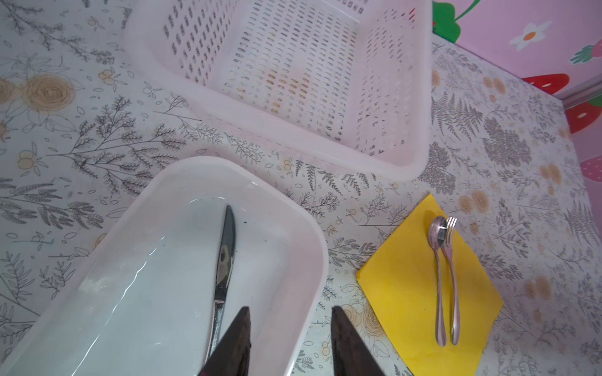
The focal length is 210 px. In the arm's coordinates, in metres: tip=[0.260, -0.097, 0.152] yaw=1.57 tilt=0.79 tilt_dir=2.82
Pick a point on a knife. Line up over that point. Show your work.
Knife: at (224, 254)
Spot straight below the gripper: (249, 285)
Gap right in the picture: about -0.028 m
Gap up in the picture: about 0.031 m
Picture right, in the arm's axes = (cos(yaw), sin(yaw)) = (cos(1.57), sin(1.57)) = (0.001, 1.000)
Picture up, in the arm's axes = (-sin(yaw), cos(yaw)) = (-1.000, 0.001)
Move = gap right * picture right + gap up * picture up = -0.028 * (0.001, 1.000) + 0.031 * (-1.000, 0.001) = (-0.031, -0.028) m
Target = tip + move = (0.260, -0.097) + (-0.031, -0.028) = (0.229, -0.125) m
Distance to move = sqrt((-0.031)^2 + (-0.028)^2) = 0.042 m
Already lined up (within 0.02 m)? 0.042 >= 0.02, so no
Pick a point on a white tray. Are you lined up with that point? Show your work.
White tray: at (313, 248)
Spot straight below the gripper: (249, 285)
Gap right in the picture: about 0.054 m
Gap up in the picture: about 0.034 m
Picture right, in the arm's axes = (cos(yaw), sin(yaw)) = (cos(1.57), sin(1.57)) = (0.001, 1.000)
Picture up, in the arm's axes = (-sin(yaw), cos(yaw)) = (-1.000, 0.001)
Move = gap right * picture right + gap up * picture up = 0.054 * (0.001, 1.000) + 0.034 * (-1.000, 0.001) = (-0.034, 0.054) m
Target = tip + move = (0.260, -0.097) + (-0.034, 0.054) = (0.226, -0.043) m
Distance to move = sqrt((-0.034)^2 + 0.054^2) = 0.064 m
Lined up (within 0.02 m)? 0.064 >= 0.02, so no
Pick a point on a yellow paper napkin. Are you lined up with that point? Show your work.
Yellow paper napkin: at (407, 286)
Spot straight below the gripper: (249, 285)
Gap right in the picture: about 0.212 m
Gap up in the picture: about -0.009 m
Picture right, in the arm's axes = (cos(yaw), sin(yaw)) = (cos(1.57), sin(1.57)) = (0.001, 1.000)
Picture up, in the arm's axes = (-sin(yaw), cos(yaw)) = (-1.000, 0.001)
Move = gap right * picture right + gap up * picture up = 0.212 * (0.001, 1.000) + (-0.009) * (-1.000, 0.001) = (0.009, 0.212) m
Target = tip + move = (0.260, -0.097) + (0.009, 0.212) = (0.269, 0.115) m
Distance to move = sqrt(0.009^2 + 0.212^2) = 0.212 m
Lined up (within 0.02 m)? 0.212 >= 0.02, so no
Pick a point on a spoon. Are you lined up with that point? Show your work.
Spoon: at (438, 276)
Spot straight below the gripper: (249, 285)
Gap right in the picture: about 0.269 m
Gap up in the picture: about 0.000 m
Picture right, in the arm's axes = (cos(yaw), sin(yaw)) = (cos(1.57), sin(1.57)) = (0.001, 1.000)
Picture up, in the arm's axes = (-sin(yaw), cos(yaw)) = (-1.000, 0.001)
Move = gap right * picture right + gap up * picture up = 0.269 * (0.001, 1.000) + 0.000 * (-1.000, 0.001) = (0.000, 0.269) m
Target = tip + move = (0.260, -0.097) + (0.000, 0.269) = (0.260, 0.172) m
Distance to move = sqrt(0.000^2 + 0.269^2) = 0.269 m
Lined up (within 0.02 m)? 0.269 >= 0.02, so no
